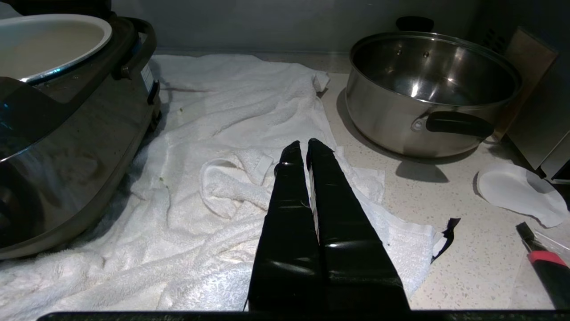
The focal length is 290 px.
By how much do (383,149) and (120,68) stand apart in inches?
15.35

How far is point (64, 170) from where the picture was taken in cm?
26.9

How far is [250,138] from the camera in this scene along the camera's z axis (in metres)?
0.463

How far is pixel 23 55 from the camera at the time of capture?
1.386 ft

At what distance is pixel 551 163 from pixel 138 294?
1.757ft

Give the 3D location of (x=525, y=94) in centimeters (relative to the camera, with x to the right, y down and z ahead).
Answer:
(36.3, -10.7, 42.5)

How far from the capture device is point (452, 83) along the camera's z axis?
1.664 ft

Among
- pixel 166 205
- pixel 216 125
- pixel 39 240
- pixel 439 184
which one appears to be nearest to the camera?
pixel 39 240

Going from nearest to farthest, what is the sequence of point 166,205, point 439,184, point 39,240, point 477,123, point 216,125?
point 39,240 < point 477,123 < point 166,205 < point 439,184 < point 216,125

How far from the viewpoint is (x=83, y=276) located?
29.2cm

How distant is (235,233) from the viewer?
0.301 m

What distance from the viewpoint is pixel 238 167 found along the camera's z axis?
400 mm

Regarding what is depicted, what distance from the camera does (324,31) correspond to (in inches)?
23.79

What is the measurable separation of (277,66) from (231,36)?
13.1 cm

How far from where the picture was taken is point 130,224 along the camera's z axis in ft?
1.116

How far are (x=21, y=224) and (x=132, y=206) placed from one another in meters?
0.119

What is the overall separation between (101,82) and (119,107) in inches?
1.66

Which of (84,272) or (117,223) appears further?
(117,223)

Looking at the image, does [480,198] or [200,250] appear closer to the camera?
[200,250]

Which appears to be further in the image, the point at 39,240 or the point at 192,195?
the point at 192,195

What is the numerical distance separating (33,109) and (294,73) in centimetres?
43.6

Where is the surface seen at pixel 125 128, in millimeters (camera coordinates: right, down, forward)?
(-206, -47, 363)

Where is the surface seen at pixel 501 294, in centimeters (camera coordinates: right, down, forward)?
(23.6, 14.1, 30.8)
